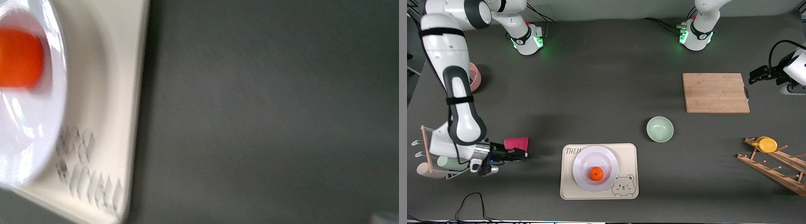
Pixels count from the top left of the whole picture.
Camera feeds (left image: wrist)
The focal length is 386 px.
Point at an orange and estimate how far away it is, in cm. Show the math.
Pixel: (9, 56)
Endpoints: (7, 87), (10, 26)
Size in pixels = √((10 − 7)² + (87 − 26)²) = 61 px
Real size ≈ 6.4 cm
Distance from the camera = focal length × real size / size in pixels = 386 × 6.4 / 61 = 40.5 cm
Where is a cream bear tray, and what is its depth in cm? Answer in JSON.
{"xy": [112, 18], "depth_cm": 35.6}
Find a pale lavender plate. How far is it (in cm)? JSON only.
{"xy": [13, 137], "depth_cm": 46.9}
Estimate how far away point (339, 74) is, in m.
0.233
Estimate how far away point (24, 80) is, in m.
0.410
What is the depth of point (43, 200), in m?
0.426
